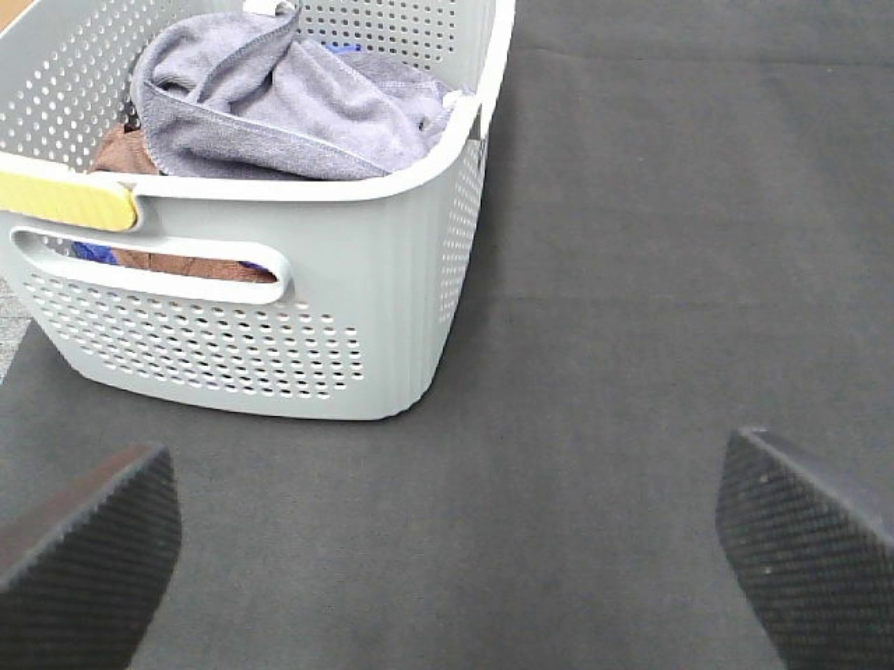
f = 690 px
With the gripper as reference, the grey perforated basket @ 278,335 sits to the left.
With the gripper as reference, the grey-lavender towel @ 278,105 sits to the left.
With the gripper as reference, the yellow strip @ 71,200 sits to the left.
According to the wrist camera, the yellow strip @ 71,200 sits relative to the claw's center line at 17 millimeters up.
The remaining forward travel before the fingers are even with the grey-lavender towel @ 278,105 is 433 millimeters.
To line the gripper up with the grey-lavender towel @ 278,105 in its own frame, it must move 28 millimeters up.
